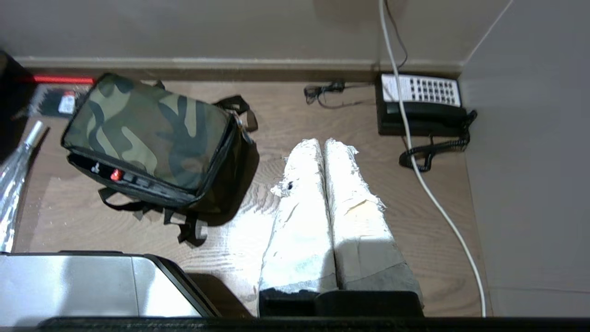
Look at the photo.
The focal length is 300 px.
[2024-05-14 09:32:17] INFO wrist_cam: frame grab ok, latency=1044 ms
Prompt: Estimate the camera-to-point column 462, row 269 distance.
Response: 657 millimeters

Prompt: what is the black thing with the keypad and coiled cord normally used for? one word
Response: calling

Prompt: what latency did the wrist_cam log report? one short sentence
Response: The log reported a latency of 1044 ms.

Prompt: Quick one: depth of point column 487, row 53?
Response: 654 millimeters

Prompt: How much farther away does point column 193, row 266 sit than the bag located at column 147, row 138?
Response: 87 millimeters

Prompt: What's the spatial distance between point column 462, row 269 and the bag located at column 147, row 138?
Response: 722 millimeters

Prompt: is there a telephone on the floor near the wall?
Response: Yes, there's a desk phone on the floor by the wall.

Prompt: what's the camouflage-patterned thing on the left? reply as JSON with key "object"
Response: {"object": "bag"}

